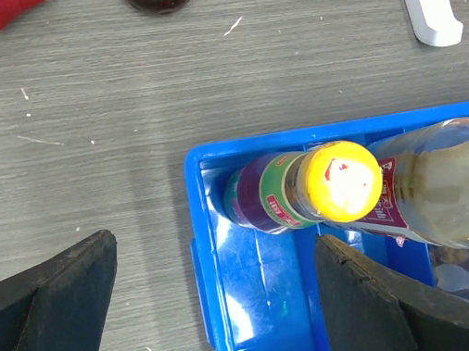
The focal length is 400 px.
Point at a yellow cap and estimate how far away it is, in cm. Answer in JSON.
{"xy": [339, 175], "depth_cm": 15.7}
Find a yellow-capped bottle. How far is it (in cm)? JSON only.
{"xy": [297, 189], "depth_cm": 17.3}
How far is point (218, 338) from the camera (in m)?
0.259
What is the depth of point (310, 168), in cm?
16.0
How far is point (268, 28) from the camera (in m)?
0.360
